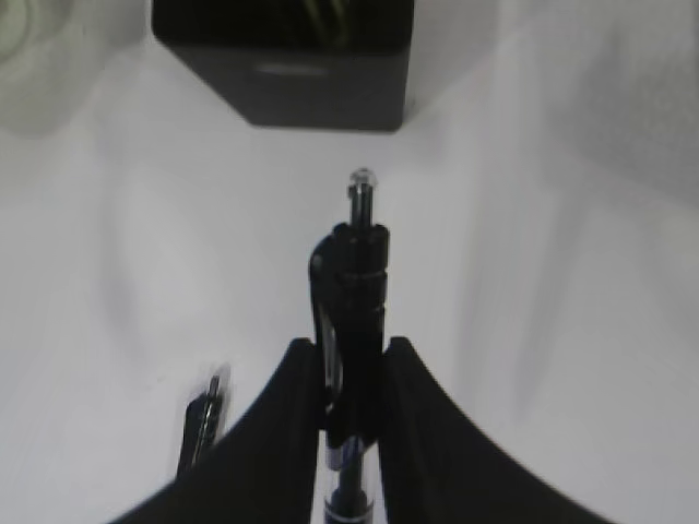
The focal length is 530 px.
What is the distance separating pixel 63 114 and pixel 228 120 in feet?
0.268

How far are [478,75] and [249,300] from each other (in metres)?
0.149

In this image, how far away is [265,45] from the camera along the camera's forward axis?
0.152m

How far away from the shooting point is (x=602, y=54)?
240mm

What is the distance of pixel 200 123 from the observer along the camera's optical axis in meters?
0.257

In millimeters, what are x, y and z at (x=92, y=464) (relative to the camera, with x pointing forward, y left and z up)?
(261, 125, -108)

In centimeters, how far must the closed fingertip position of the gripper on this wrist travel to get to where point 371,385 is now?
1.0

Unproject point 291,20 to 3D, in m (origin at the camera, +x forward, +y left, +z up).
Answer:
(0.154, 0.017, 0.063)

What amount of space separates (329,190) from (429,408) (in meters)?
0.174

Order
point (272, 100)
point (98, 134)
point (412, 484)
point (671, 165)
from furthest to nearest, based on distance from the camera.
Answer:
point (98, 134) > point (671, 165) > point (272, 100) > point (412, 484)

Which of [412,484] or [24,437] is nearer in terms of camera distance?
[412,484]

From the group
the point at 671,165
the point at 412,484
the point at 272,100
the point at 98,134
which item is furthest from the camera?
the point at 98,134

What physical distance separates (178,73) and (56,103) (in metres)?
0.063

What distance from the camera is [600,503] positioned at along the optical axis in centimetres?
24.3

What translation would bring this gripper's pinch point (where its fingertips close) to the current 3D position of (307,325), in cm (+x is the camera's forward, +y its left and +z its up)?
(13.2, 1.9, -1.5)

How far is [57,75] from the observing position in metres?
0.263

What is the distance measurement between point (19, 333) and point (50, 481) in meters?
0.074

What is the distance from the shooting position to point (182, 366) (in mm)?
258

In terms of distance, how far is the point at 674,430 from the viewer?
0.241 metres

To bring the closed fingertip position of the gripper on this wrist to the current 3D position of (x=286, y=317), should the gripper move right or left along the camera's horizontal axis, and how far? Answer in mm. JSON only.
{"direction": "left", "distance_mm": 29}

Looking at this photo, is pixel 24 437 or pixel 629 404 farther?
pixel 24 437

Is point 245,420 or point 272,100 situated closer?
point 245,420

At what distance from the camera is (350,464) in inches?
4.73

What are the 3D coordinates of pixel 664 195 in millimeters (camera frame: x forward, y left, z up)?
(240, -139, 20)

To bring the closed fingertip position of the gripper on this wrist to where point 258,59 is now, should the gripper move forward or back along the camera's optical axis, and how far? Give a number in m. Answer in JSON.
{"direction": "forward", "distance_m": 0.038}

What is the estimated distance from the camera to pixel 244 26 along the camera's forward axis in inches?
6.08

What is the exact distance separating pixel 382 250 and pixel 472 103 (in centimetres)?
15.9
